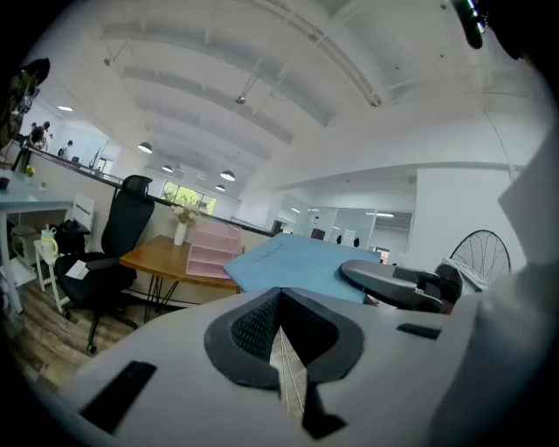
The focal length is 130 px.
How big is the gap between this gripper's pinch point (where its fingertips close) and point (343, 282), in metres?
0.06

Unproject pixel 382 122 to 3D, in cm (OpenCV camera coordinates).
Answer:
(141.7, -140.0, 128.6)

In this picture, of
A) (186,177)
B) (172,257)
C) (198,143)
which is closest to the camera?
(172,257)

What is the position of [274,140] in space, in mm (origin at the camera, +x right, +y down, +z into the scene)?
(-166, -2468, 3530)

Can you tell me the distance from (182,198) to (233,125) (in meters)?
4.17

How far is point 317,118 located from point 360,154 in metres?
1.42

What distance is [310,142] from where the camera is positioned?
8.645 feet

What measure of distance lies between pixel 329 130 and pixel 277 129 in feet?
5.34

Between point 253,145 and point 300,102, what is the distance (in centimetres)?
234.3

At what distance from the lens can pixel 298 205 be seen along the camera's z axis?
4.84m

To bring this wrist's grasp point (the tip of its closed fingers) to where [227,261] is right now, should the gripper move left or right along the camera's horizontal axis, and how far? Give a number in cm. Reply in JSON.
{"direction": "left", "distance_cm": 29.7}

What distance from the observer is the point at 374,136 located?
4.530 feet

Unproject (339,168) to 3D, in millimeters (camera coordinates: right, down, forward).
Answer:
(894, -821, 1816)

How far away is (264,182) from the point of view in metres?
4.25

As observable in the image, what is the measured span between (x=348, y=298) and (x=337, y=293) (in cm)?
1.2

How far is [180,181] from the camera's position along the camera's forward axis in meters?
5.08

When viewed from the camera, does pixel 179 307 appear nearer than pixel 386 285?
No

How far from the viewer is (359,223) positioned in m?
3.21

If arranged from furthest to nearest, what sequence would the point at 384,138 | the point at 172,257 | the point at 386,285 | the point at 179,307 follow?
the point at 384,138
the point at 179,307
the point at 172,257
the point at 386,285

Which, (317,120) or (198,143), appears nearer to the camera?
(317,120)

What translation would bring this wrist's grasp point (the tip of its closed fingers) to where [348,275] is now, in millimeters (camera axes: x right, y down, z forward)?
(62, 0, 11)

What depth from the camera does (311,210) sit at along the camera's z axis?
480.3 centimetres

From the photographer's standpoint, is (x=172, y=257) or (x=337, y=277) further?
(x=172, y=257)

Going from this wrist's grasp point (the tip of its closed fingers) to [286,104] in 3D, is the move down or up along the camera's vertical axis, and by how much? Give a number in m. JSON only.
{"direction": "up", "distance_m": 2.570}

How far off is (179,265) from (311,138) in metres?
3.24

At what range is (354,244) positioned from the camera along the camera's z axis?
3177 millimetres

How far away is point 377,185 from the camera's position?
283.7cm
